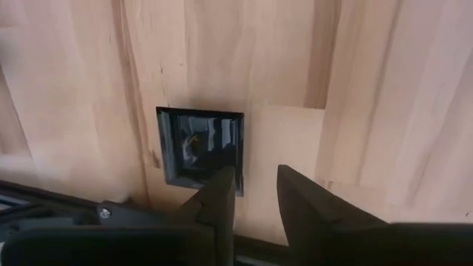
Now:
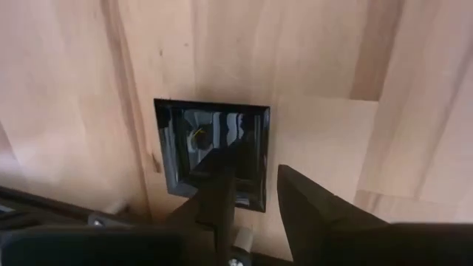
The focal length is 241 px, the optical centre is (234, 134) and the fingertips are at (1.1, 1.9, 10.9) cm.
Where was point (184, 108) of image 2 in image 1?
[179, 114]
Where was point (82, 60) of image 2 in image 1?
[97, 75]
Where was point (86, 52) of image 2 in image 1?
[101, 69]
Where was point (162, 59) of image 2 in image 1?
[162, 76]
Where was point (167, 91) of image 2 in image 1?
[166, 100]
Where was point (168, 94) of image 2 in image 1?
[167, 103]
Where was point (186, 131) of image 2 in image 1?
[181, 131]
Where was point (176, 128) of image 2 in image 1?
[173, 131]
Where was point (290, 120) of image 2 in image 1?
[261, 124]
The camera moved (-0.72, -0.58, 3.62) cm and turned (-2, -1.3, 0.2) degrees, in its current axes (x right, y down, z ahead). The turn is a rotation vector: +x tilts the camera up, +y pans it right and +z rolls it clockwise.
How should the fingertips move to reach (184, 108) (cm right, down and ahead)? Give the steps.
Match in image 1: (179, 114)
Lens distortion: small
Corrected for the turn = (179, 114) rotated by (2, 1.3, -0.2) degrees = (184, 106)
Parallax in y = 106 - 108 = -2 px, too small to triangulate
Depth by eye ≈ 11.9 cm
Right of the camera = (x - centre x) * depth / focal length = (184 - 234) * 11.9 / 241 = -2.5 cm
Down from the camera = (y - centre y) * depth / focal length = (108 - 134) * 11.9 / 241 = -1.3 cm
From the fingertips = (right, down, depth) - fingertips = (-2.5, -1.3, 11.9) - (1.1, 1.9, 10.9) = (-3.6, -3.2, 1.0) cm
Between the fingers? no
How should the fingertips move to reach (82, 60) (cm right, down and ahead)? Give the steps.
Match in image 1: (97, 75)
Lens distortion: small
Corrected for the turn = (97, 75) rotated by (2, 1.3, -0.2) degrees = (103, 67)
Parallax in x = 103 - 82 = 21 px
Pixels from centre = 103 - 234 = -131 px
Depth = (focal length * move right - pixels from centre * move ahead) / parallax = (241 * (-0.72) - (-131) * 3.62) / 21 = (-173.52 - (-474.22)) / 21 = 300.7 / 21 = 14.3 cm
Right of the camera = (x - centre x) * depth / focal length = (82 - 234) * 14.3 / 241 = -9.0 cm
Down from the camera = (y - centre y) * depth / focal length = (60 - 134) * 14.3 / 241 = -4.4 cm
From the fingertips = (right, down, depth) - fingertips = (-9.0, -4.4, 14.3) - (1.1, 1.9, 10.9) = (-10.1, -6.3, 3.4) cm
Between the fingers? no
